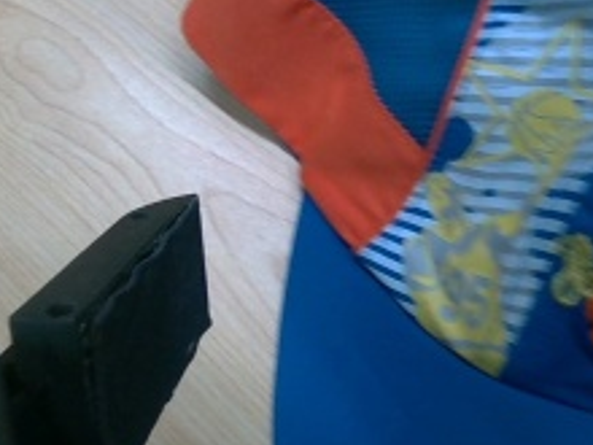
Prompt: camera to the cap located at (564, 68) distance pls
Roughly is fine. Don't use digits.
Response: one hundred four millimetres

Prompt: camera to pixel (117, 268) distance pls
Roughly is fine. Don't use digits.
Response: seventy-four millimetres

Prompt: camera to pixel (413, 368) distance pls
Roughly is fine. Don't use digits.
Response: one hundred forty-six millimetres

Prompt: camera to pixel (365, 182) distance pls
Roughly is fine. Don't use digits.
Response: one hundred forty-nine millimetres

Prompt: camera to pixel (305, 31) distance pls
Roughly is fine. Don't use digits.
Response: one hundred fifty-one millimetres

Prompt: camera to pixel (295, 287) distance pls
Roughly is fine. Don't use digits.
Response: one hundred sixty-three millimetres

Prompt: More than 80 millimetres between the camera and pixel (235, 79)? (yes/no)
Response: yes

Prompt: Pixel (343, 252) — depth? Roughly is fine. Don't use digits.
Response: one hundred fifty-eight millimetres

